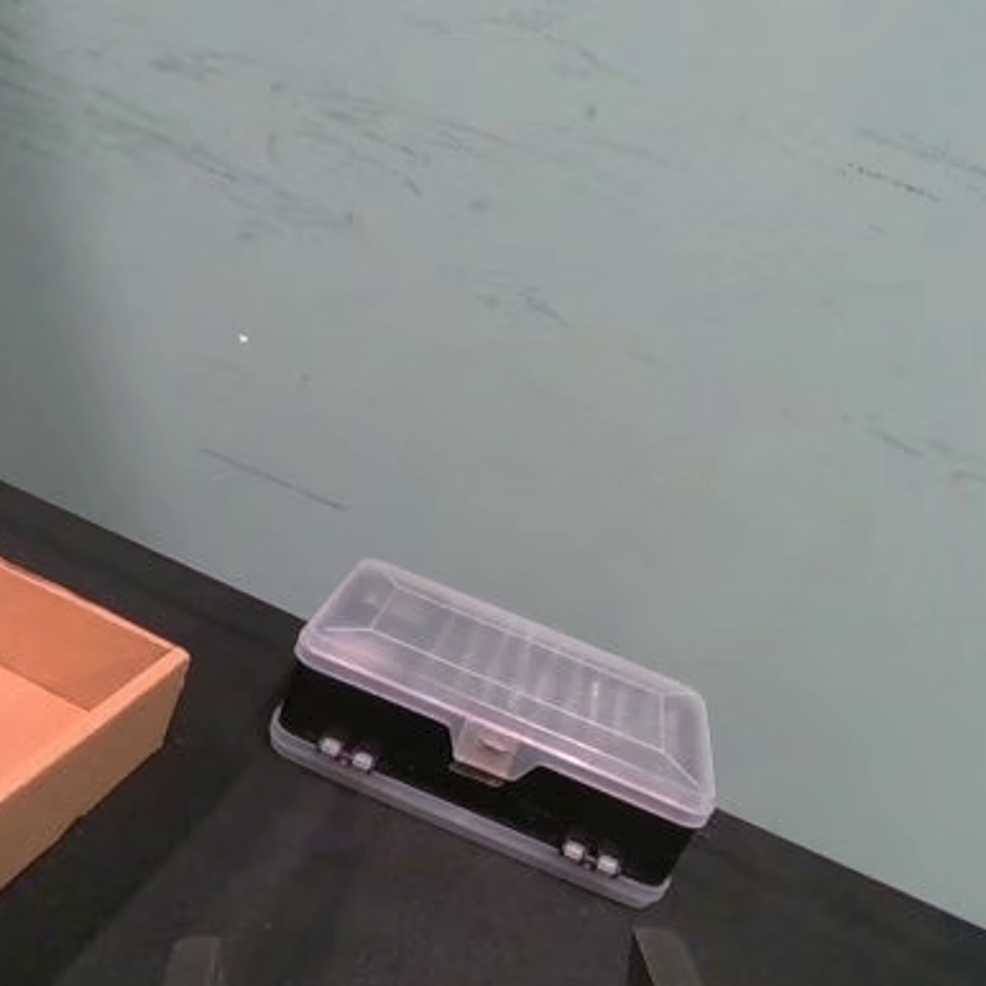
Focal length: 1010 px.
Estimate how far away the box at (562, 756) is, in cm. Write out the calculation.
Physical size ≈ 15.5 cm
Opposite edges: (296, 646), (709, 817)
Apparent size = sqrt((709 - 296)^2 + (817 - 646)^2) = 447 px
Distance from the camera = focal length * physical size / apparent size = 1010 * 15.5 / 447 = 35.0 cm
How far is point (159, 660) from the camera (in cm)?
32.6
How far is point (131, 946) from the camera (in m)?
0.273
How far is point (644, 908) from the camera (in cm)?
36.5
